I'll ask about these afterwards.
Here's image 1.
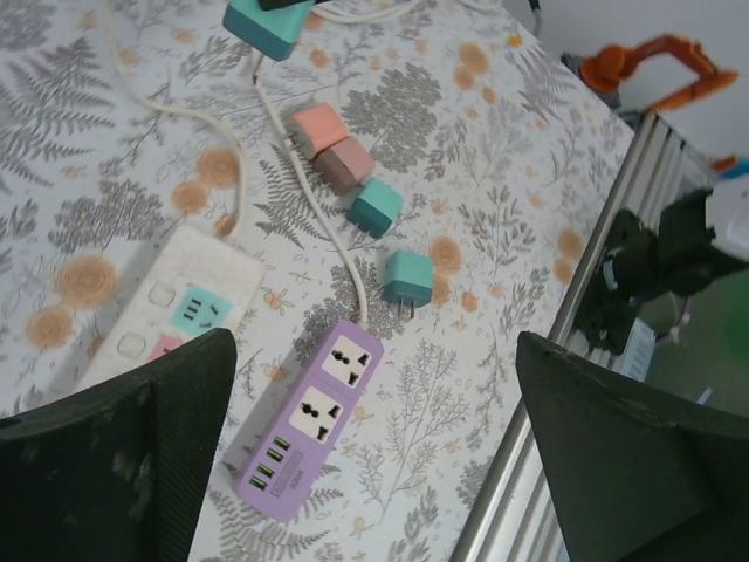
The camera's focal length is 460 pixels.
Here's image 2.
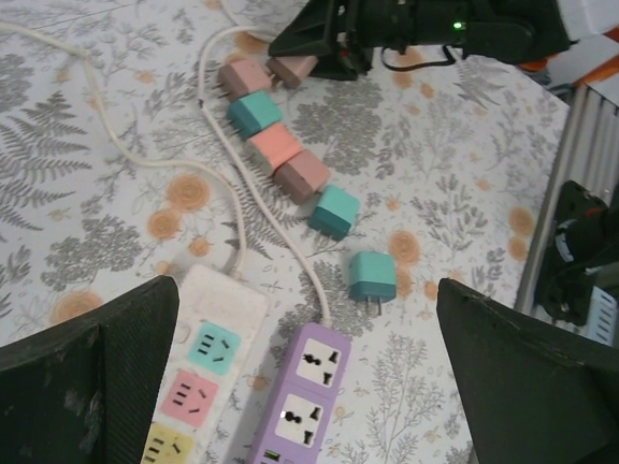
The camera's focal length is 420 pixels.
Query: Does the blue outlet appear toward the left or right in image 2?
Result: Left
